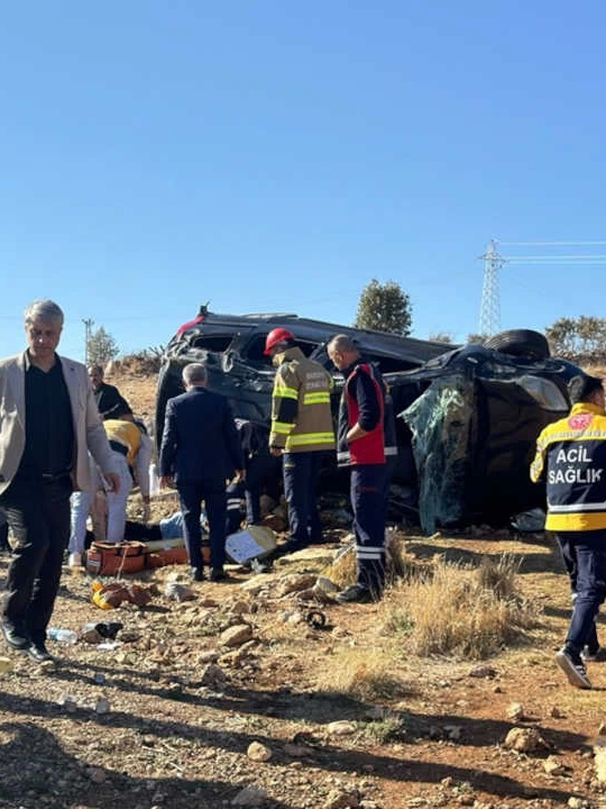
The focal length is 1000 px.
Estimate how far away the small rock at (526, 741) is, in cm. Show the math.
Opposite edges: (502, 743), (550, 748)
Actual size ≈ 20.0 cm
Size in the image = √((550 - 502)² + (748 - 743)²) = 48 px
Distance from the camera = focal length × actual size / size in the image = 1000 × 20.0 / 48 = 416.7 cm
